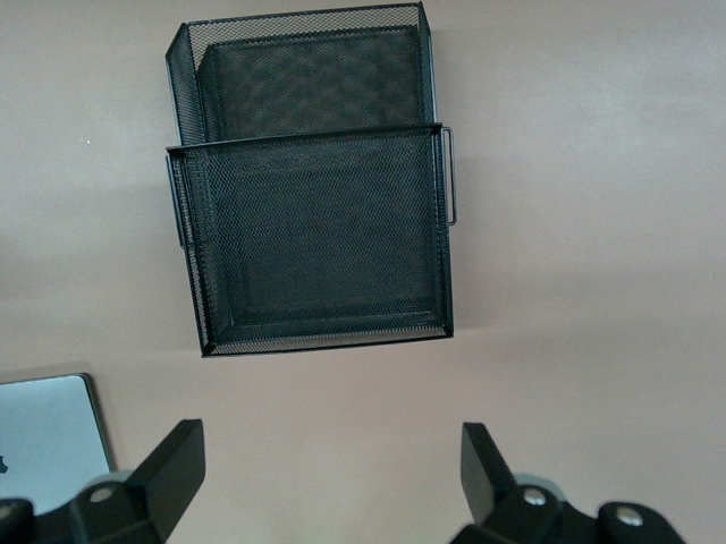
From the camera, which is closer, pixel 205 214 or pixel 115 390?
pixel 205 214

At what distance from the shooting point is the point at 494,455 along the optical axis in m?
0.12

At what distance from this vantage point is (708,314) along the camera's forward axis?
572 millimetres

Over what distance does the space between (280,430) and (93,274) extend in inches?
12.65

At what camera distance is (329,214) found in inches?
21.01

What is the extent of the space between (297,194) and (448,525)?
513mm

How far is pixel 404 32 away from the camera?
20.07 inches

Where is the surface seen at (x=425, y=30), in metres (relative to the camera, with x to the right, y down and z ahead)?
(0.061, -0.248, 0.442)

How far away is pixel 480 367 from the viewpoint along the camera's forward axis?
58.7cm

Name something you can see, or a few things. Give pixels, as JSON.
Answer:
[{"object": "black mesh basket", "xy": [319, 238]}]

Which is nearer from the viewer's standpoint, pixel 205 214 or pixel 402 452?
pixel 205 214

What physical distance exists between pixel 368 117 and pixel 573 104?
0.816 feet

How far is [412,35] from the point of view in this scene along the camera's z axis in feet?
1.68

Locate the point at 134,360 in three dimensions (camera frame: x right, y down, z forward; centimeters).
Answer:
(-31.1, 11.7, 58.6)

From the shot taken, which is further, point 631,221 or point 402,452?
point 402,452

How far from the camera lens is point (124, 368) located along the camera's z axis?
23.17 inches

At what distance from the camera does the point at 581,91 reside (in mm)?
524

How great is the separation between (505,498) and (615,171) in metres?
0.54
